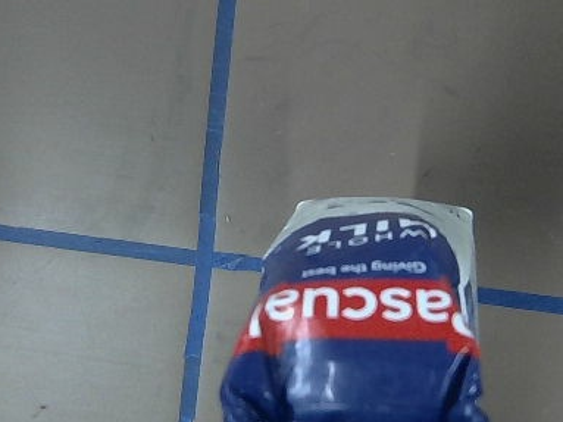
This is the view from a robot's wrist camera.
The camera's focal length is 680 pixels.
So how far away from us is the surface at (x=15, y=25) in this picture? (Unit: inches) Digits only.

15.9

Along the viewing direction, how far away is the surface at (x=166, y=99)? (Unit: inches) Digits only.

15.7

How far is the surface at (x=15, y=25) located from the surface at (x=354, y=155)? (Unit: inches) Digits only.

8.3

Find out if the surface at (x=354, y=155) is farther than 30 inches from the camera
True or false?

False.

